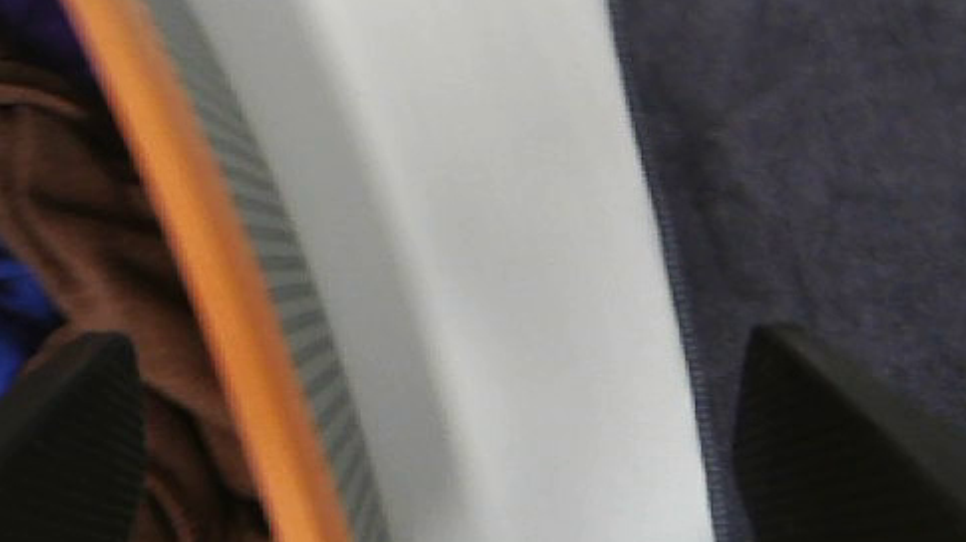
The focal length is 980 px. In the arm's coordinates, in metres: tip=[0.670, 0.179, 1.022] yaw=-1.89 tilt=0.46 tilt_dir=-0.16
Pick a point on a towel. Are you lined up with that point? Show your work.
Towel: at (861, 106)
Spot straight below the gripper: (475, 280)
Gap right in the image: about 0.161 m
Gap up in the image: about 0.075 m
Image right, in the arm's axes = (cos(yaw), sin(yaw)) = (cos(-1.89), sin(-1.89)) = (-0.314, -0.949)
Image up, in the arm's axes = (-sin(yaw), cos(yaw)) = (0.949, -0.314)
Move = gap right * image right + gap up * image up = 0.161 * (-0.314, -0.949) + 0.075 * (0.949, -0.314) = (0.021, -0.176) m
New position = tip + move = (0.670, 0.179) + (0.021, -0.176) = (0.691, 0.003) m
Length of the move = sqrt(0.021^2 + (-0.176)^2) = 0.177 m
Lined up (within 0.02 m)? 0.177 >= 0.02, so no
